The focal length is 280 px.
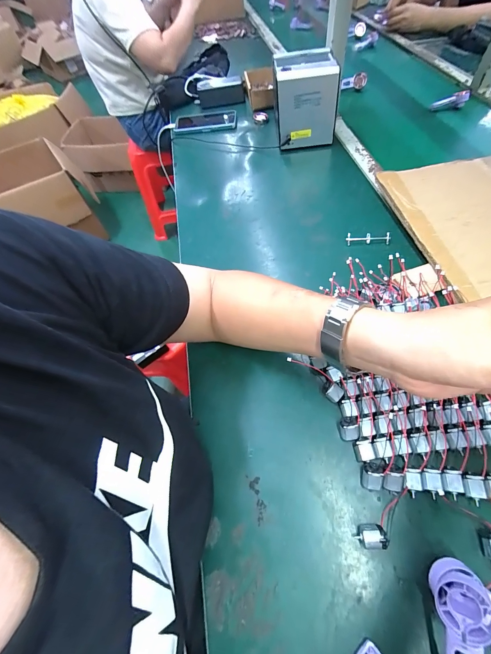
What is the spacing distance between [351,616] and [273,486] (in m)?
0.121

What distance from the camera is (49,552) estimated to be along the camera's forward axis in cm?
16.2

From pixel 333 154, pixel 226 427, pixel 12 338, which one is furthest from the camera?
pixel 333 154

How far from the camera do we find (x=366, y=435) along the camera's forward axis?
31.4 cm

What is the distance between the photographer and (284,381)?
370mm

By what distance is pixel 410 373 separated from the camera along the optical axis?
0.184m

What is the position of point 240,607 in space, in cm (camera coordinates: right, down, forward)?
(-0.2, 25.9, 27.9)

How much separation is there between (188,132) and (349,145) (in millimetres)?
412

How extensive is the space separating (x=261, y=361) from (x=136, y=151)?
1.300 meters

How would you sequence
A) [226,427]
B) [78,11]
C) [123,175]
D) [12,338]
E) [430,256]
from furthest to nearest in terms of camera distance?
[123,175], [78,11], [430,256], [226,427], [12,338]

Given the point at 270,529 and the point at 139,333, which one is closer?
the point at 139,333

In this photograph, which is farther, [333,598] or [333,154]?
[333,154]

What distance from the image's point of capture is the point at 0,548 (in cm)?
15.6

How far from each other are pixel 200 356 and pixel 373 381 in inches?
8.98

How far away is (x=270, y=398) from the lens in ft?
1.187

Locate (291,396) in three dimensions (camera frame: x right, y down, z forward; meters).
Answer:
(0.060, 0.087, 0.360)

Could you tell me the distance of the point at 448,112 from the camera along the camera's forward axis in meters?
0.709

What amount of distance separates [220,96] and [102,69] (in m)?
0.537

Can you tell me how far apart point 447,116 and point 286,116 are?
0.505 metres

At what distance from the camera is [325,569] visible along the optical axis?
278mm

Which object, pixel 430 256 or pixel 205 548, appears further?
pixel 430 256

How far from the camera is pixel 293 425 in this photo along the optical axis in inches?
13.59

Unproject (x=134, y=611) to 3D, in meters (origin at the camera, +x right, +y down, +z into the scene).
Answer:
(-0.063, 0.165, 0.181)
